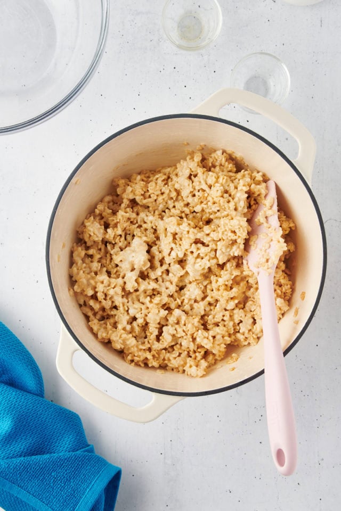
[INFO] the handle loop on pot seen at <100, 395> or the small glass bowl seen at <262, 76> farther away: the small glass bowl
[INFO] physical length of the pink silicone spatula seen at <274, 347>: 254 mm
[INFO] gripper opening for the small glass bowl seen at <262, 76>: 62 mm
[INFO] width (the pot rim seen at <149, 122>): 253 mm
[INFO] the white ceramic pot seen at <166, 153> physical width: 260 mm
